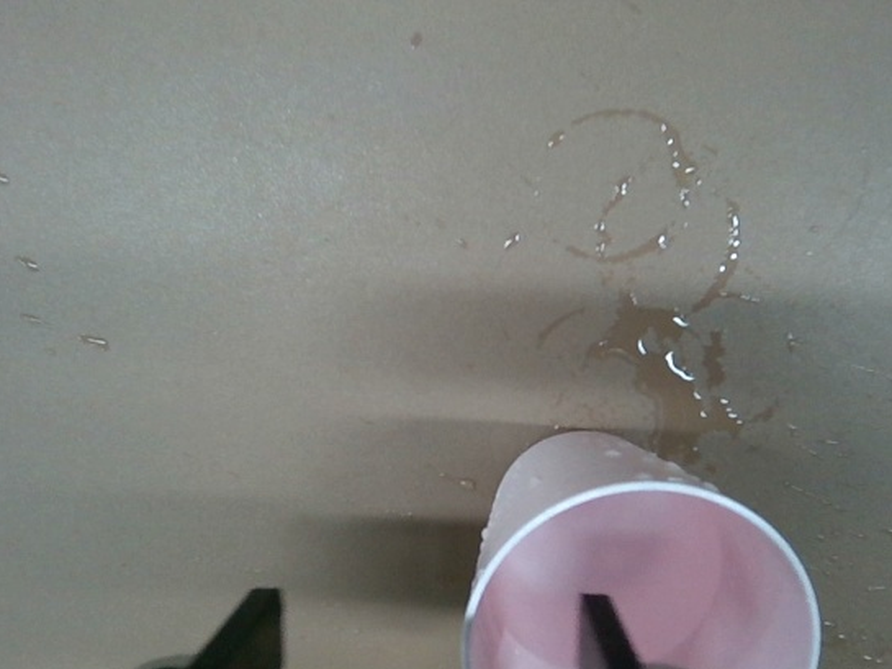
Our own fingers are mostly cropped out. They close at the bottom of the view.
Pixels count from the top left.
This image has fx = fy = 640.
left/right shift for the pink cup (inches; use signs: + is left): -2.0
axial distance tip to the pink cup (inches): 2.1
